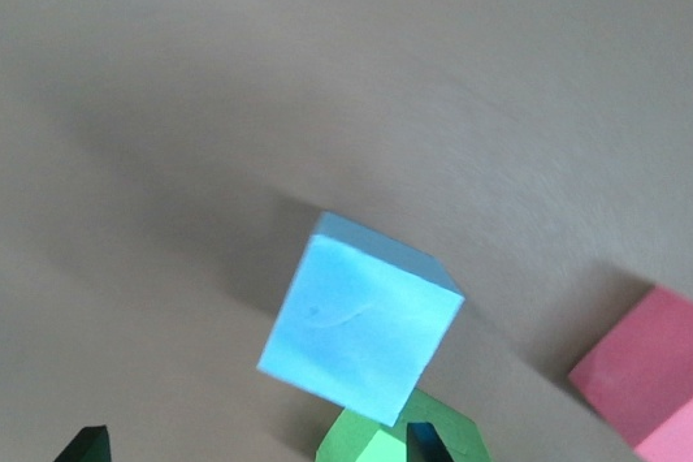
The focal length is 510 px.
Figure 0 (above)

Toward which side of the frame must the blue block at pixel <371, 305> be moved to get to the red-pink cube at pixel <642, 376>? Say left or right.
Right
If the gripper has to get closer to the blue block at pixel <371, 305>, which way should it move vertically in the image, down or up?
Up
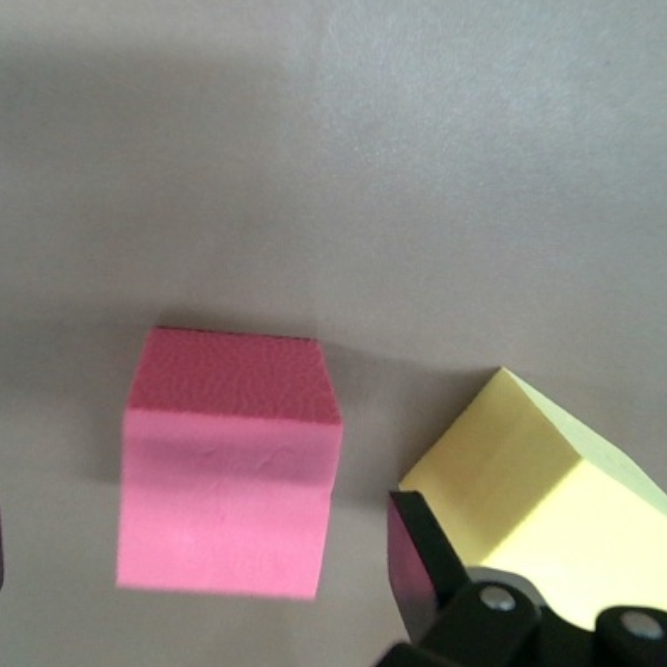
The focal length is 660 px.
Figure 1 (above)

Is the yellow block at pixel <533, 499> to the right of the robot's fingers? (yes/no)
Yes
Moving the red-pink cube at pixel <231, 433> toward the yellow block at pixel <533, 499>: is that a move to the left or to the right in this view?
Right
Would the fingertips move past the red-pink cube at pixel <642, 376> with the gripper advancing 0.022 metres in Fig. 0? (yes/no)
No
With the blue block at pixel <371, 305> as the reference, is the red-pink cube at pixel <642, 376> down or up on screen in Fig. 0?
Down
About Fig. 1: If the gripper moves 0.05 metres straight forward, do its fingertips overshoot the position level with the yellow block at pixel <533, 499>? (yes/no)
Yes
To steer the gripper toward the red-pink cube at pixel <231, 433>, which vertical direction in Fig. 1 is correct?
Up
